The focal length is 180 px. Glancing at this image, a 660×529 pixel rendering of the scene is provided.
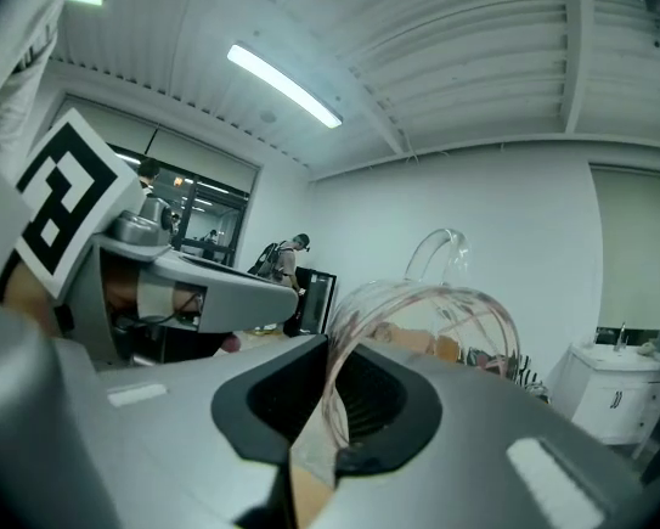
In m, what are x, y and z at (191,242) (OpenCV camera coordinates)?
(-2.115, -0.292, 2.411)

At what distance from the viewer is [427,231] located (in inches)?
72.11

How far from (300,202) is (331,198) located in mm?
653

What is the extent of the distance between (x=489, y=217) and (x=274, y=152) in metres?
3.170

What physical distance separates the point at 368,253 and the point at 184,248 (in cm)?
270.6

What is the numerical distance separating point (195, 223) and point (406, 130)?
10.596 ft

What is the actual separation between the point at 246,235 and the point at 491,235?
3.121 m

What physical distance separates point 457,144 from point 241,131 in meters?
2.969

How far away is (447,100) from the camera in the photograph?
3.792 feet

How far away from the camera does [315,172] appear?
125.74 inches

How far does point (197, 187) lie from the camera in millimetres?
2296

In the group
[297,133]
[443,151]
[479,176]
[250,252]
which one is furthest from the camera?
[250,252]

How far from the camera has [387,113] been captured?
1555 mm

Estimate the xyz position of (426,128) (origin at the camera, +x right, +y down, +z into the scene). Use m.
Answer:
(1.102, -1.520, 1.616)

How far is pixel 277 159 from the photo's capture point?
2.796 m

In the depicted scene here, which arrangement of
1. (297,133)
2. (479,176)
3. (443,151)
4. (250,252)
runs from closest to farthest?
(479,176), (443,151), (297,133), (250,252)

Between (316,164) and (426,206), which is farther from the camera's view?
(316,164)

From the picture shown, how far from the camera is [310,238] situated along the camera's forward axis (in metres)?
3.169

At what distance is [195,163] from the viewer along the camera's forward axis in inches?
84.21

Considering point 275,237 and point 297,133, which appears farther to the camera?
point 275,237

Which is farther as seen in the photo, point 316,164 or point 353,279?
point 316,164

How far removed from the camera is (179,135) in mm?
1850

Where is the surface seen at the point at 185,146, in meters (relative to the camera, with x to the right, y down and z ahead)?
(-2.152, -1.683, 1.963)
